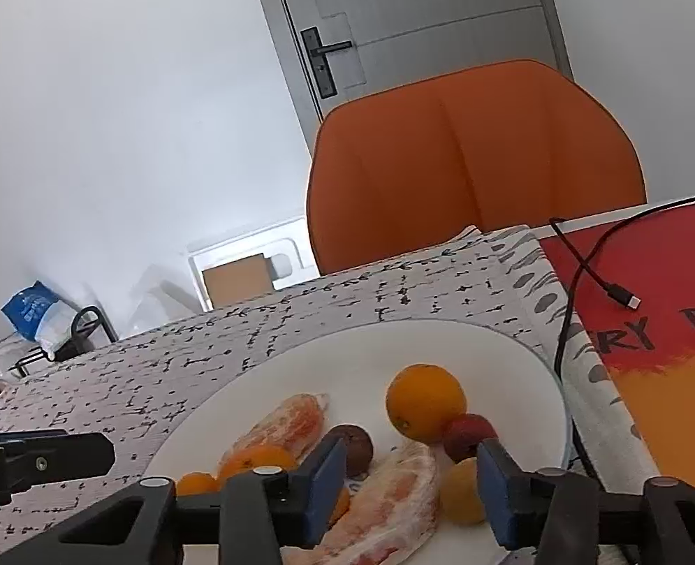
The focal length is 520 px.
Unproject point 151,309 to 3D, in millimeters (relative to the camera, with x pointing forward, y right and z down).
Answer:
(1713, -679, 84)

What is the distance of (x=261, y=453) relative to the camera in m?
0.226

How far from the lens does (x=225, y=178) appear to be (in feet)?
5.634

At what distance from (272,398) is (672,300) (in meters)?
0.263

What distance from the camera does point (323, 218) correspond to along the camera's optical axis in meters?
0.684

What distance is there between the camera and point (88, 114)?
1651 mm

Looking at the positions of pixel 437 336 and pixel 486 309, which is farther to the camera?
pixel 486 309

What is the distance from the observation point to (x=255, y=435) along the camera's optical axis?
0.871 ft

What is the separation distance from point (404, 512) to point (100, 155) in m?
1.865

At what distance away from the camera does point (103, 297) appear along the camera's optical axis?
6.304ft

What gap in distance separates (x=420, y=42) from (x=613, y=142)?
1.036 m

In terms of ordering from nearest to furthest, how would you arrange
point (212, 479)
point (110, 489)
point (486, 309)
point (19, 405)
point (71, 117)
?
point (212, 479) → point (110, 489) → point (486, 309) → point (19, 405) → point (71, 117)

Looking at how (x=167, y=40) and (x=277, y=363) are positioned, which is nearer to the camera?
(x=277, y=363)

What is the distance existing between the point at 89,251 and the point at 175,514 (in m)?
2.029

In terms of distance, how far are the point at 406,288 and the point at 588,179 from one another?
0.410 m

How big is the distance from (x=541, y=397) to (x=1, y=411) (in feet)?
1.965

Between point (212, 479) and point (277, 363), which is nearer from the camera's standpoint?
point (212, 479)

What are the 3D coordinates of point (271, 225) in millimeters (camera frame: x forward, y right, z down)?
(1769, -261, -194)

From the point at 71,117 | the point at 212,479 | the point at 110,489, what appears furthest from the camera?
the point at 71,117

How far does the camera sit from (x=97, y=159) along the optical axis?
1715 mm

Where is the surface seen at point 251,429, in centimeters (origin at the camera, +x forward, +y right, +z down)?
(27.6, -5.4, 8.0)

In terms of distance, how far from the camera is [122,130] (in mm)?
1671

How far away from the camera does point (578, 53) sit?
1.375 metres
